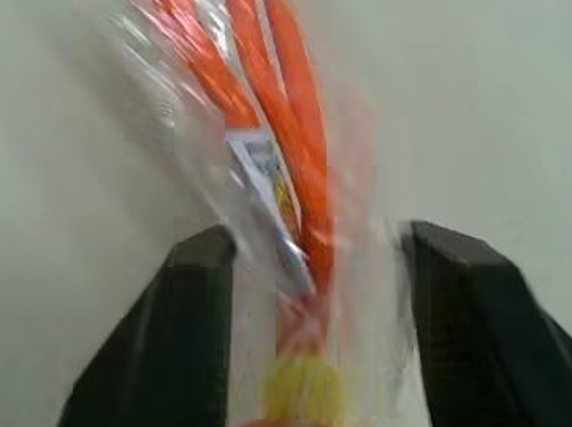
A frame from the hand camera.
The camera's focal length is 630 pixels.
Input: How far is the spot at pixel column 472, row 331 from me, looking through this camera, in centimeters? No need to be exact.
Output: 7 centimeters
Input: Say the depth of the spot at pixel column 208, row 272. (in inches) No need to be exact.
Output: 3 inches
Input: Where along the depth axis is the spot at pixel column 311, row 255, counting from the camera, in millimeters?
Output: 95 millimeters
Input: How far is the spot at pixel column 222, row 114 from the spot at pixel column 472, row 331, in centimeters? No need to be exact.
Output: 5 centimeters
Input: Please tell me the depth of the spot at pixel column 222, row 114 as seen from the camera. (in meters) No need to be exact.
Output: 0.10 meters
